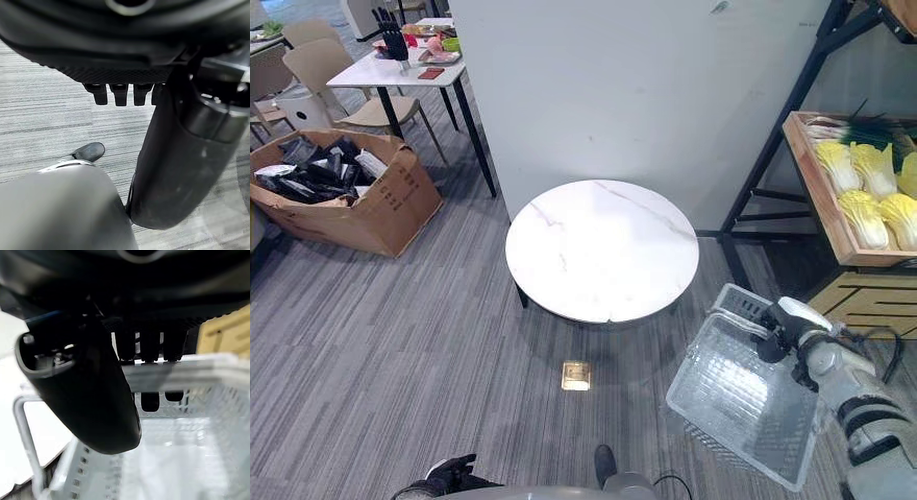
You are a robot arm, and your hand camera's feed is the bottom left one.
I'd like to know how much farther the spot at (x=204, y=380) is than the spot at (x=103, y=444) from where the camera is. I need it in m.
0.025 m

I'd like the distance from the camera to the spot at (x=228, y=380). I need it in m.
0.108 m

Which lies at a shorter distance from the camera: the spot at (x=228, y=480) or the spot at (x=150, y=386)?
the spot at (x=150, y=386)

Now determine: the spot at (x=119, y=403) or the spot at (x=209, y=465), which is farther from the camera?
the spot at (x=209, y=465)

